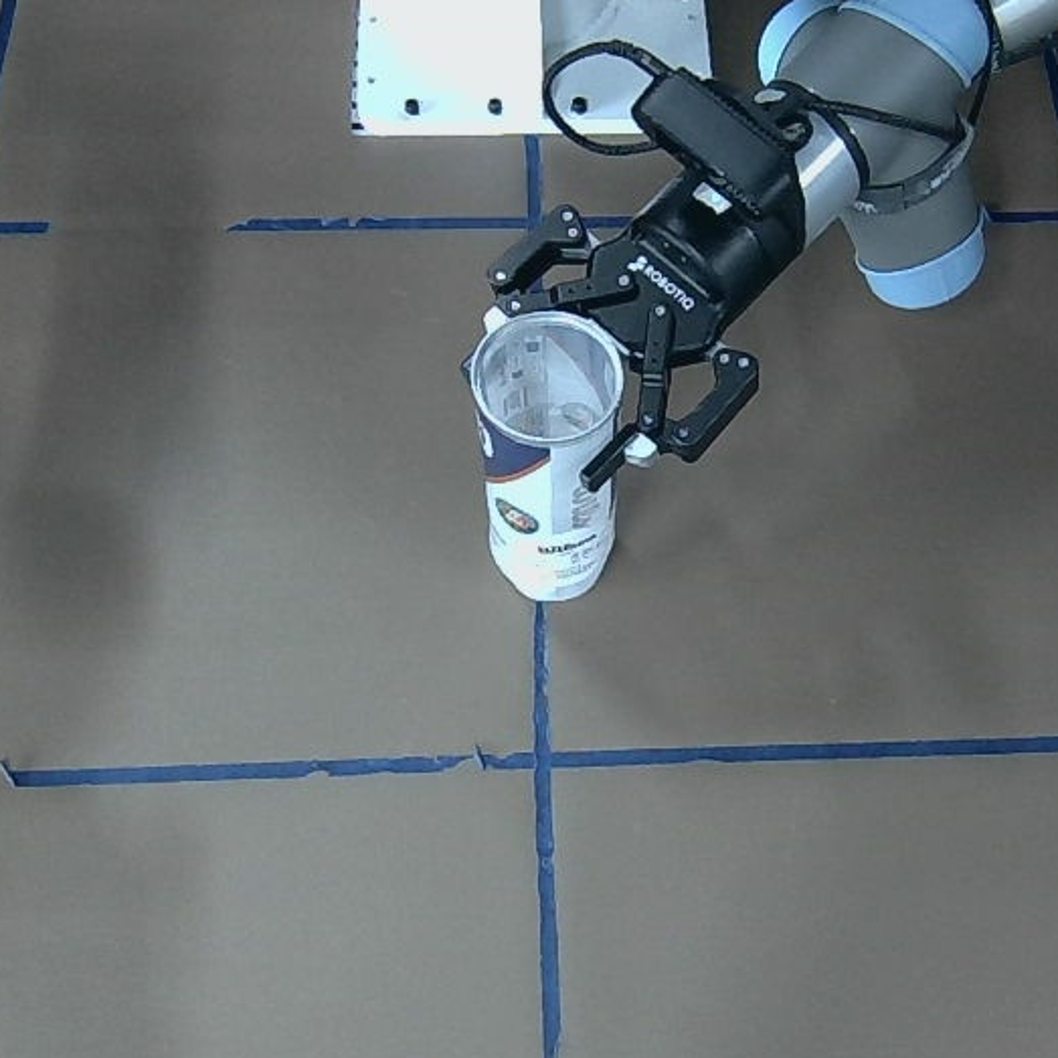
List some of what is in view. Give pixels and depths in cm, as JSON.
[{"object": "clear tennis ball can", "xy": [547, 387], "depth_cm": 77.2}]
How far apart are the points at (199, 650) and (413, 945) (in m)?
0.227
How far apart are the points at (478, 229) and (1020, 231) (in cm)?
39.2
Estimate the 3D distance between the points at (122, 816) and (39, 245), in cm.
41.8
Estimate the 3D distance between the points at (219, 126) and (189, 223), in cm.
8.7
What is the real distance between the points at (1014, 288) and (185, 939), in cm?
69.7
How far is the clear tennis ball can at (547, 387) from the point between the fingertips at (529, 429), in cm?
6.2
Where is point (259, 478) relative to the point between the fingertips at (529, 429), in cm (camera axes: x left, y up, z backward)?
18.9, -1.0, -18.6
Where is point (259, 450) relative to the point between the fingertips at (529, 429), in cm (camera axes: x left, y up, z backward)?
19.1, 1.0, -19.6
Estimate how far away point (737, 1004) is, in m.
0.782
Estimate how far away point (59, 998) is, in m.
0.769
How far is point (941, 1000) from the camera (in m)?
0.788
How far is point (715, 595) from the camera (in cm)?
88.1
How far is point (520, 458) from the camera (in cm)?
70.8
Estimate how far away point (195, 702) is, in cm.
84.2
